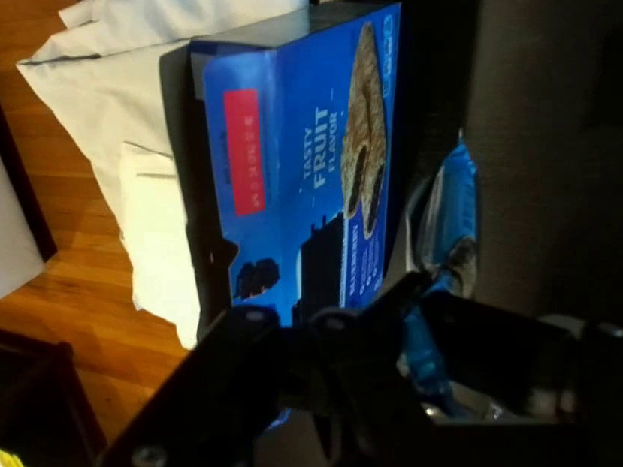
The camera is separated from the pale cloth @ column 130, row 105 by 40.1 centimetres.
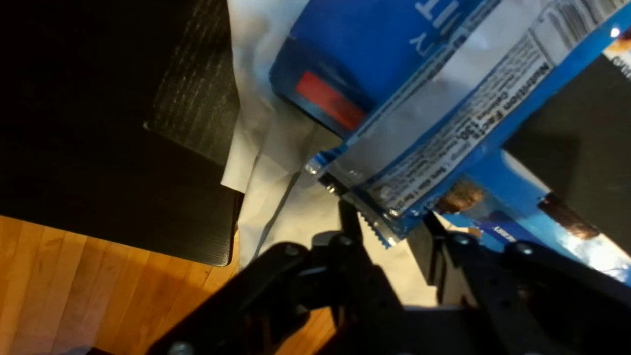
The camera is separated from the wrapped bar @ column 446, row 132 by 12.3 centimetres.
